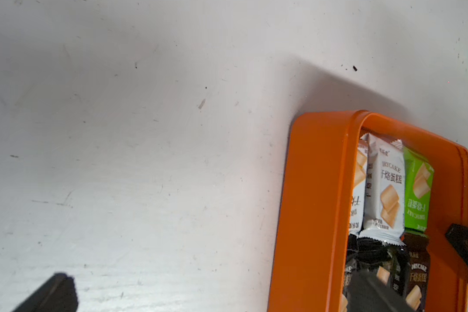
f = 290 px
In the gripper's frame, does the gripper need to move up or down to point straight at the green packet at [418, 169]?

Down.

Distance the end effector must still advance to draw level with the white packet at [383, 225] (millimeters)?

Around 110 millimeters.

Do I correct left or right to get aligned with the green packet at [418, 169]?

Right.

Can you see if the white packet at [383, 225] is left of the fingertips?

No.

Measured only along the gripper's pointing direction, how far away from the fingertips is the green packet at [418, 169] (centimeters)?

Around 16.1 centimeters.

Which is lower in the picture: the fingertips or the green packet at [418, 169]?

The fingertips.

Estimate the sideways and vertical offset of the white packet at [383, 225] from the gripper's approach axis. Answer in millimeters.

Right by 134 millimeters and down by 89 millimeters.

